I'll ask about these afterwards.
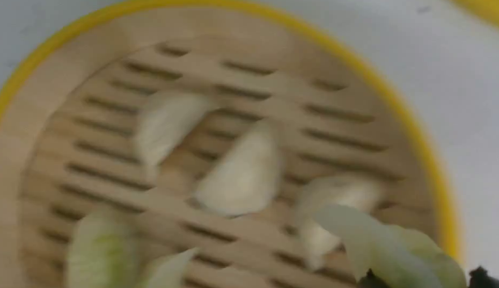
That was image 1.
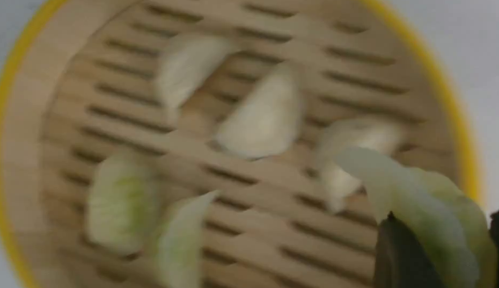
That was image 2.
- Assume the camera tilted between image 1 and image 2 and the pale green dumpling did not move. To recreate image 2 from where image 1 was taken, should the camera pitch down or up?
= down
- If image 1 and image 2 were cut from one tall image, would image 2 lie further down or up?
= down
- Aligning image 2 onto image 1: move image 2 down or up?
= down
